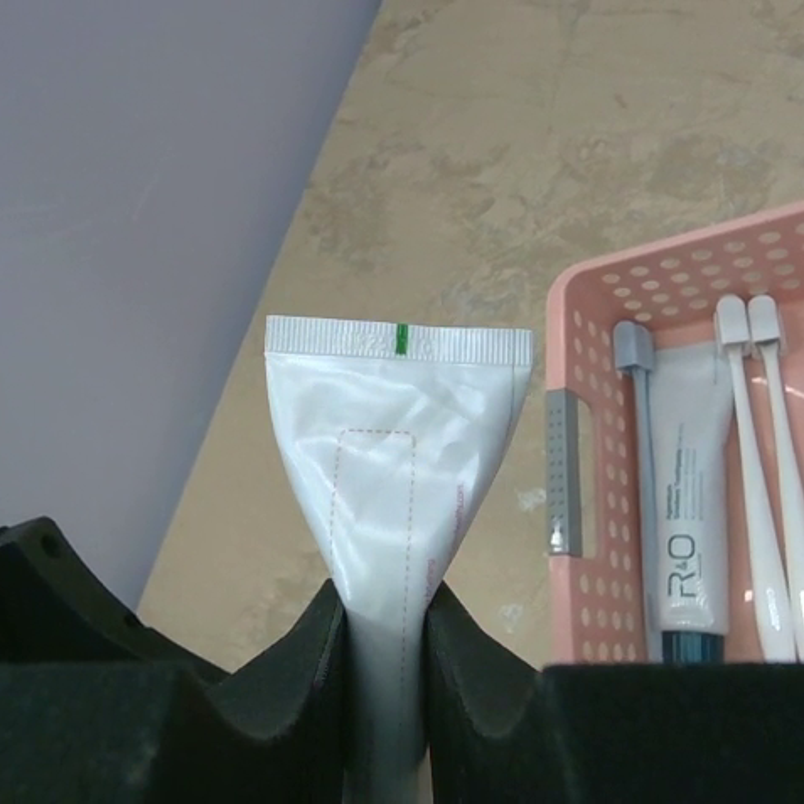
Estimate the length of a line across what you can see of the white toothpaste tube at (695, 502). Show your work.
Real span ≈ 3.2 cm
Endpoints: (656, 502), (725, 502)
Span in the image = 725 - 656 = 69 px
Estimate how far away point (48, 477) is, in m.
0.577
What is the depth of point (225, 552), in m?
0.591
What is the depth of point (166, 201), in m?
0.594
